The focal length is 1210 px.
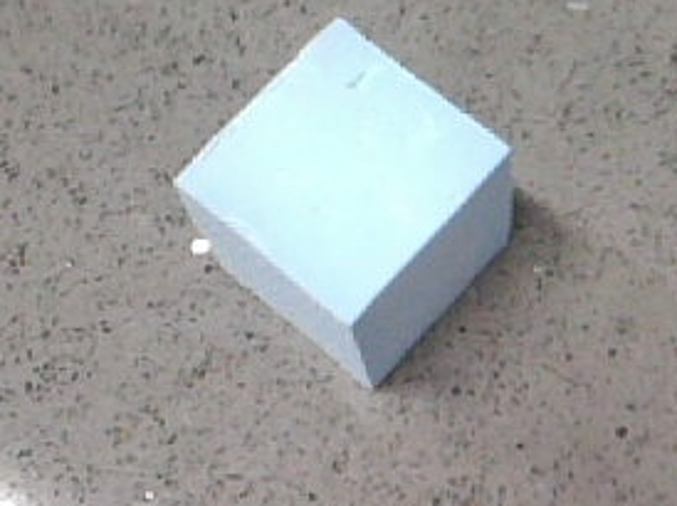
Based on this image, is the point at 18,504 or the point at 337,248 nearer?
the point at 337,248

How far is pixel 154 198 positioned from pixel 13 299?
0.050 m

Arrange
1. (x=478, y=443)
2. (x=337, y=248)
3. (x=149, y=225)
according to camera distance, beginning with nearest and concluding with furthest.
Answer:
(x=337, y=248), (x=478, y=443), (x=149, y=225)

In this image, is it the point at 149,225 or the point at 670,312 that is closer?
the point at 670,312

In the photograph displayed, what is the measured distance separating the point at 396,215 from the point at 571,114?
9.7 cm

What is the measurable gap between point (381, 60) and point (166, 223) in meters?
0.093

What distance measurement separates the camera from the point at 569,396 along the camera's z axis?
333 mm

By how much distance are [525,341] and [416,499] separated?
54mm

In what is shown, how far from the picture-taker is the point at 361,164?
0.299 metres

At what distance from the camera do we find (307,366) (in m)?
0.345

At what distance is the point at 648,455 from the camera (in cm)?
32.4

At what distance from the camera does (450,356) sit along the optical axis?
1.118 feet

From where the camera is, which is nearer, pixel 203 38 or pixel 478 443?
pixel 478 443

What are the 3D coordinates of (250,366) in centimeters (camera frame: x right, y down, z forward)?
(-2.5, 3.2, 34.7)

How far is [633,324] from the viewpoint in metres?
0.339

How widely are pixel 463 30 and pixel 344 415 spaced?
0.418ft

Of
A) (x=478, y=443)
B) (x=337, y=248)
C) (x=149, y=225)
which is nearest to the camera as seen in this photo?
(x=337, y=248)

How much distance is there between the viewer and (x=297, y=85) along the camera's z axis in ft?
1.014

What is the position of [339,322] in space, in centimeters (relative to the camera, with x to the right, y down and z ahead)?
(0.0, 1.6, 28.8)

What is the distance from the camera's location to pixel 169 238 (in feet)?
1.194

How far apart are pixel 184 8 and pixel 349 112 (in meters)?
0.111

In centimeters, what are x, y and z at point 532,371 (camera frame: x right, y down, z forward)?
(5.4, 3.3, 33.7)

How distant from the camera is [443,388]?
33.8cm
